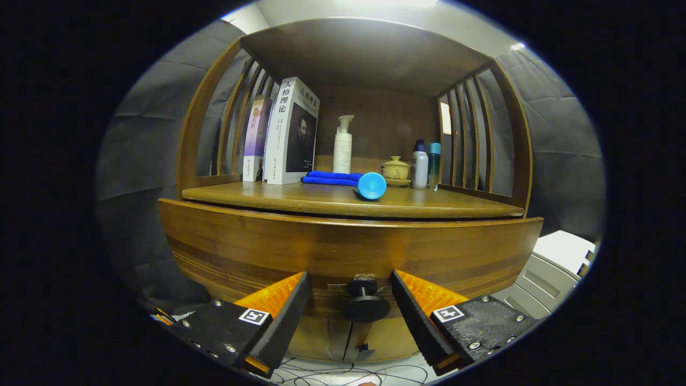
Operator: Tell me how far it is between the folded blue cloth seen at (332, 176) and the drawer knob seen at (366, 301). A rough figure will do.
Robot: Roughly 30 centimeters in a straight line.
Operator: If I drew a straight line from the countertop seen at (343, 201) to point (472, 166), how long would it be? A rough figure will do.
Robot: The distance is about 35 centimeters.
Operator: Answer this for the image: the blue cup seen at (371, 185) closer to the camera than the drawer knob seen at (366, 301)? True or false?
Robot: False.
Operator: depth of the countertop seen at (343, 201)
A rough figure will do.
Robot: The countertop seen at (343, 201) sits about 18 centimeters away.
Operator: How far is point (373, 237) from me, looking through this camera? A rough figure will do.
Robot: Roughly 14 centimeters.
